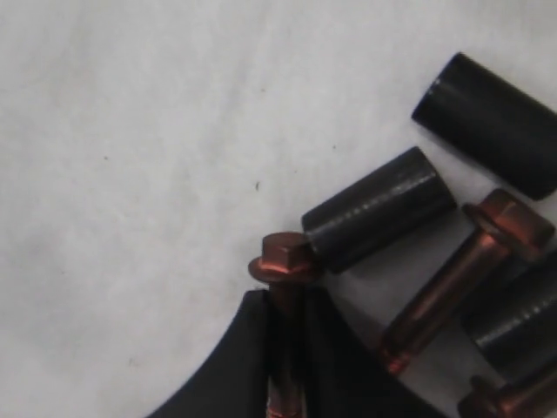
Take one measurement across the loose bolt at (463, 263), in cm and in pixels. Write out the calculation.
True size ≈ 4.2 cm
Endpoints: (389, 325), (530, 208)
Size in pixels = √((530 − 389)² + (325 − 208)²) = 183 px
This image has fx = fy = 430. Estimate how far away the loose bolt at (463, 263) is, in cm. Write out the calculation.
Distance from the camera = focal length × true size / size in pixels = 430 × 4.2 / 183 = 9.9 cm
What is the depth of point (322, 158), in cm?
11.4
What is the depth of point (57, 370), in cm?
14.2
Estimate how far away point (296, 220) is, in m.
0.12
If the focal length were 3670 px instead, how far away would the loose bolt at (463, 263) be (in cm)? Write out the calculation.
Distance from the camera = focal length × true size / size in pixels = 3670 × 4.2 / 183 = 84.2 cm
